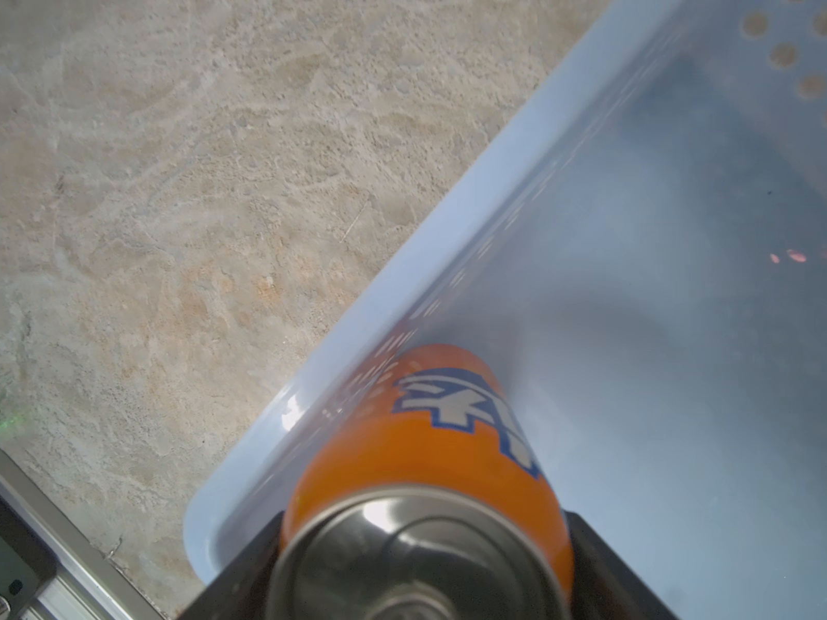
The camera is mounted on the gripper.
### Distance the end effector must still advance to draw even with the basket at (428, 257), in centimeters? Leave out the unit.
2.2

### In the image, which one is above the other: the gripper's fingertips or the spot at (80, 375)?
the spot at (80, 375)

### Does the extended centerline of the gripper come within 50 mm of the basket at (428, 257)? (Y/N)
N

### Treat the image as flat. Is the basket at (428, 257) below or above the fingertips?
above

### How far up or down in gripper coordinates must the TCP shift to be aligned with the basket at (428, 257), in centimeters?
6.4 up

